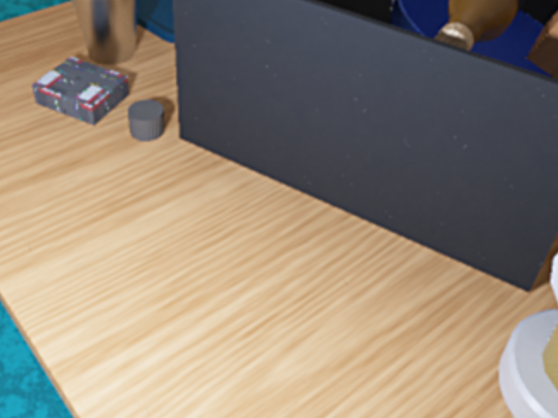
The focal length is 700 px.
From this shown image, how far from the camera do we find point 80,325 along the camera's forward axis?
0.604 m

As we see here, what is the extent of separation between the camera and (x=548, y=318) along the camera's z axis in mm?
595

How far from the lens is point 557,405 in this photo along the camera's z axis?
1.772ft

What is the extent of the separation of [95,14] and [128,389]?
18.11 inches

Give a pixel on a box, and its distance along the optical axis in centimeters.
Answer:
(82, 90), 78.8 centimeters

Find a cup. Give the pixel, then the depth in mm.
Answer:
(106, 16), 815 mm

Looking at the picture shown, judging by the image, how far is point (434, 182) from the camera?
0.633 meters

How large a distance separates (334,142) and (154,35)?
387 mm

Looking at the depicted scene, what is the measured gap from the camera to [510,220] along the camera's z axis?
616mm

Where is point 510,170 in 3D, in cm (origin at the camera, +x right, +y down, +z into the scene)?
(19.3, -3.3, 58.3)

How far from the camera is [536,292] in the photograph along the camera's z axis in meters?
0.659

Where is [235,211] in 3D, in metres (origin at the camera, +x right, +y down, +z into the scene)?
(-0.044, 0.002, 0.709)

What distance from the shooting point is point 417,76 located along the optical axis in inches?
22.53

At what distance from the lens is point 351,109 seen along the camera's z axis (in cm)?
63.0
